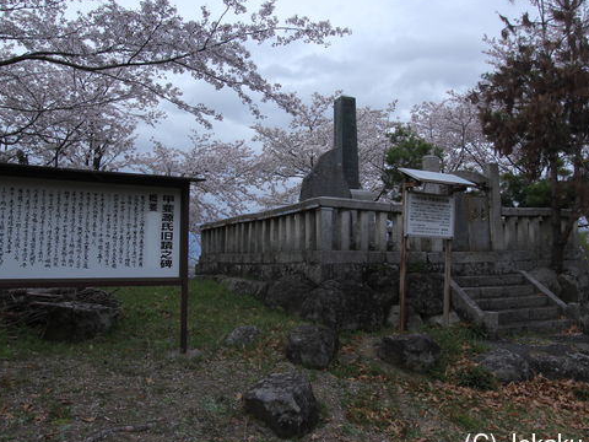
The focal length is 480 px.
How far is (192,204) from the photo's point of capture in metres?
18.3

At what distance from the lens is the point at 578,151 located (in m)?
10.1

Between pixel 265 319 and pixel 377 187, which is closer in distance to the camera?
pixel 265 319

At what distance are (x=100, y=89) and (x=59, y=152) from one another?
90.5 inches

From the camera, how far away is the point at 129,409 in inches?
167

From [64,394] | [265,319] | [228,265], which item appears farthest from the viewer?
[228,265]

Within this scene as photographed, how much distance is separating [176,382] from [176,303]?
3663 mm

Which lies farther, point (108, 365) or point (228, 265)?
point (228, 265)

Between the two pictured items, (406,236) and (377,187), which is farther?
(377,187)

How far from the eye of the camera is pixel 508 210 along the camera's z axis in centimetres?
1012

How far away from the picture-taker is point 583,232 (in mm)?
21587

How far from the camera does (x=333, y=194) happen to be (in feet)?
33.9

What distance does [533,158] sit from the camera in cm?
1040

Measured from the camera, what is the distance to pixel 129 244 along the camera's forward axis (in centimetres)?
560

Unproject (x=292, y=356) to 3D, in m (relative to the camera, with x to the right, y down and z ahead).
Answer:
(-0.02, 1.59, 5.69)

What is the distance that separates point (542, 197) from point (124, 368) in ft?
38.0

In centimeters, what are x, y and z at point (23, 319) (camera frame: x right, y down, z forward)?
(-357, 130, 645)

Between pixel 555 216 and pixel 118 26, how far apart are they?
9409 millimetres

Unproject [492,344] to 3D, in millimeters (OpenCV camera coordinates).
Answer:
(2964, 1841, 7206)

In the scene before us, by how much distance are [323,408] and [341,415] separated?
19cm

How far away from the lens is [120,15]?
6.31m

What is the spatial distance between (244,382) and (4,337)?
320 cm

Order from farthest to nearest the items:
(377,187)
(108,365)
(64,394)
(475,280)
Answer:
1. (377,187)
2. (475,280)
3. (108,365)
4. (64,394)
